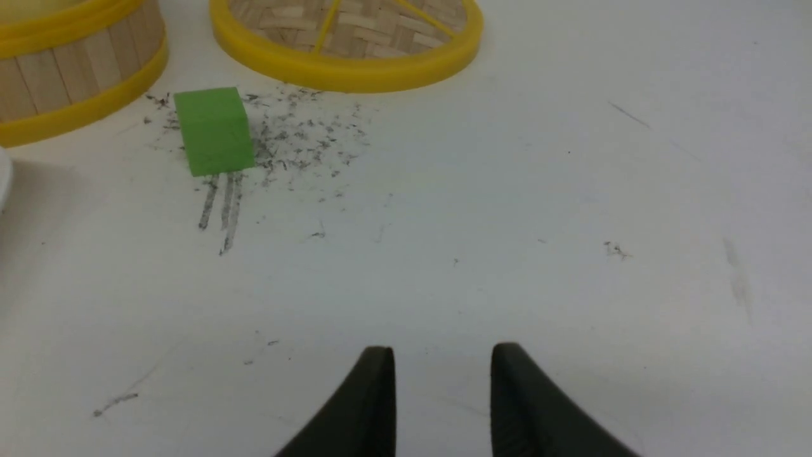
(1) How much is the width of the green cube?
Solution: About 34 mm.
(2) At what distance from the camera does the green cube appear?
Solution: Approximately 299 mm.
